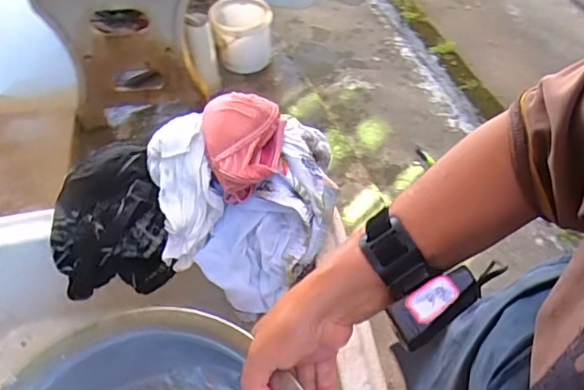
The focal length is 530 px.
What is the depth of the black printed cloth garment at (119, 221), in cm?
63.2
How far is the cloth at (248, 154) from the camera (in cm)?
60.6
